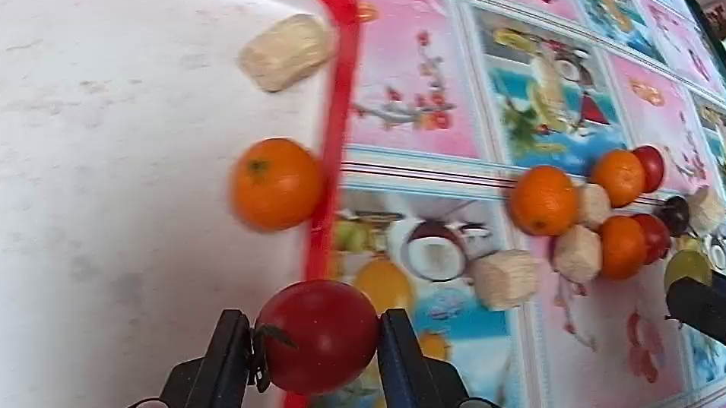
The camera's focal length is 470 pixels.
Input: Pulled directly away from the camera, would the red tomato at (328, 321) lead the way ahead of the orange at (278, 178)?
Options: no | yes
Output: no
Input: With col = 1 - int(2 * x / width), which index would the red-rimmed white tray at (20, 235) get, column 0 or column 1?
Options: column 0 | column 1
Output: column 1
Input: Which image half, right or left, should the arm drop a lid in so it is on the other side from the part of the red-rimmed white tray at (20, 235)?
Options: right | left
Output: right
